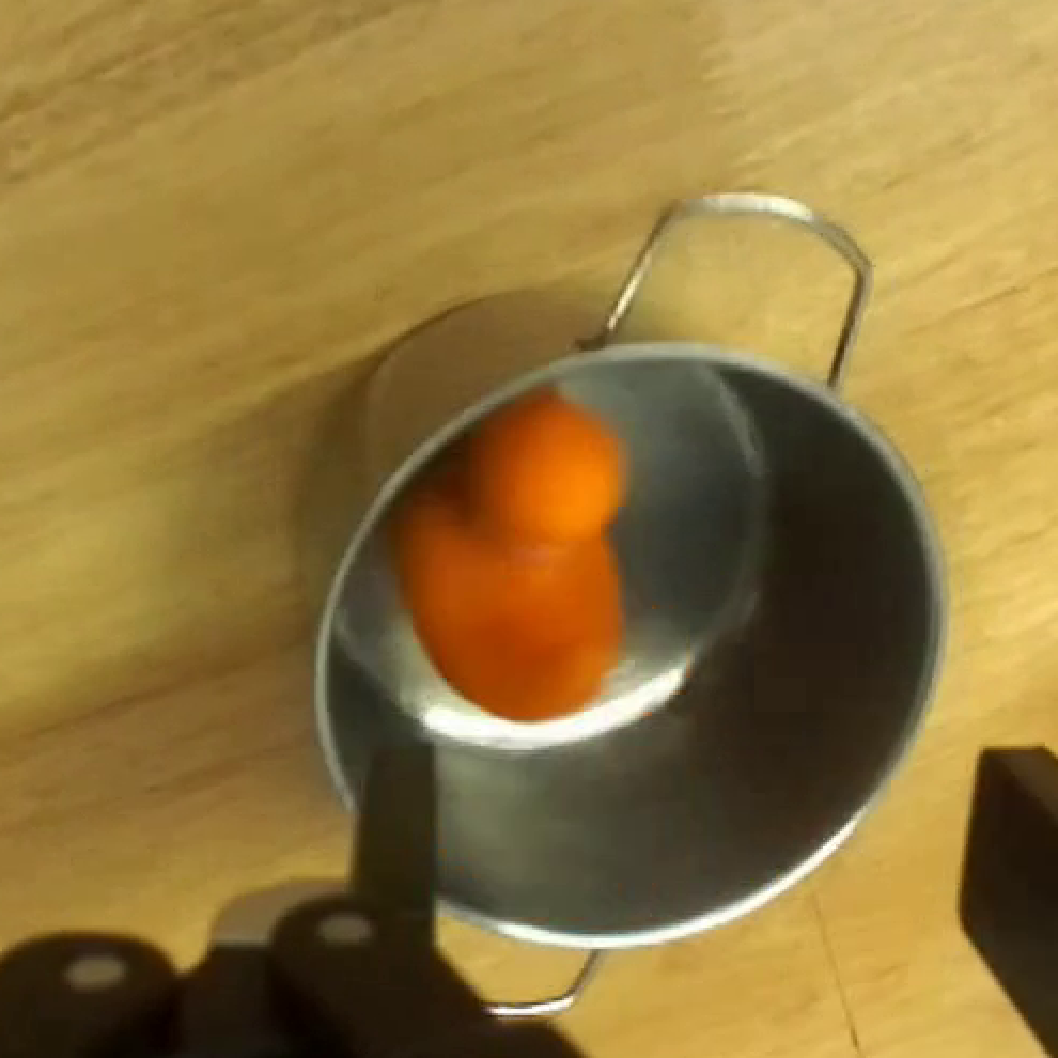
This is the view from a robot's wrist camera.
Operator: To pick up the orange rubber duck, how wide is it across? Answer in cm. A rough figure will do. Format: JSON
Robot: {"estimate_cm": 4}
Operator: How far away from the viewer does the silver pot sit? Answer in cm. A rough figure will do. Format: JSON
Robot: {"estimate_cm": 28}
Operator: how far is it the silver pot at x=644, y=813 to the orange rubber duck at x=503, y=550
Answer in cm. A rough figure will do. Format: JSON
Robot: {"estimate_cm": 6}
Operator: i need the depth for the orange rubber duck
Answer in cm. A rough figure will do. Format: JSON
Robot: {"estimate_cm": 24}
